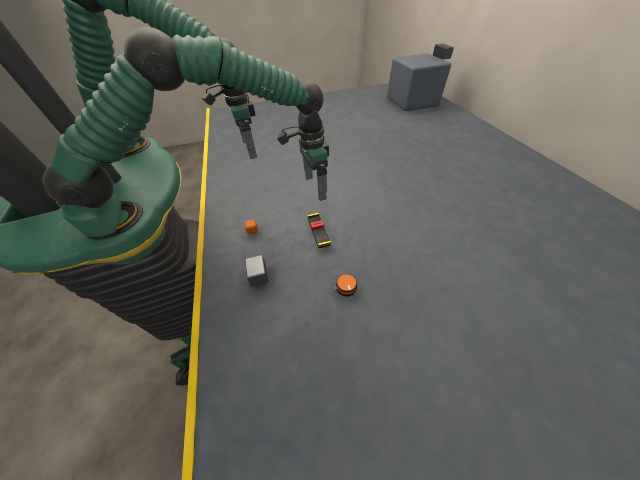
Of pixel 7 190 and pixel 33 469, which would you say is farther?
pixel 33 469

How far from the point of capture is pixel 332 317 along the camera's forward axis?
2.386ft

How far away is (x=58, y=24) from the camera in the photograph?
222.3cm

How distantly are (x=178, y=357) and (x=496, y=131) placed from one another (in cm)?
215.7

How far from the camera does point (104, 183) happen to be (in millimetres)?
524

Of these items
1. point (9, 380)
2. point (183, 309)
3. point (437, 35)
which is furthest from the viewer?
point (437, 35)

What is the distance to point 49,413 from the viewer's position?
131.8 centimetres

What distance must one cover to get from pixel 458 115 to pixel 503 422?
1.671 metres

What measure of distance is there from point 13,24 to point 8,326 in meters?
2.609

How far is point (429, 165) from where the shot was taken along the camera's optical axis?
122.5 centimetres

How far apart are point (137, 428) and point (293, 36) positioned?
11.954 feet

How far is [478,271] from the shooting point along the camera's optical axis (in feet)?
2.661

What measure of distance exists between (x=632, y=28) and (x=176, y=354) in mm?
2435

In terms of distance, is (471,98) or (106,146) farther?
(471,98)

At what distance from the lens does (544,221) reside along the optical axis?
3.105 ft

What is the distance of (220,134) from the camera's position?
1.540 metres

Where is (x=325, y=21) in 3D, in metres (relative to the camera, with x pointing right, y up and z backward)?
(0.061, 2.442, -2.725)

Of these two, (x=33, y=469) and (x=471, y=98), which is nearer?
(x=33, y=469)

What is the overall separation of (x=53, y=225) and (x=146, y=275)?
0.276 meters

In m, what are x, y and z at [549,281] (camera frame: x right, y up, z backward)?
(0.731, -0.132, -0.777)

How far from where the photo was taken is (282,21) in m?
2.626

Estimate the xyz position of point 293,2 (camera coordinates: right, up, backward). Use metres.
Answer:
(-0.276, 2.477, -2.542)

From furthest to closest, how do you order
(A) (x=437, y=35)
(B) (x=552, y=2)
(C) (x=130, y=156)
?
(A) (x=437, y=35) → (B) (x=552, y=2) → (C) (x=130, y=156)
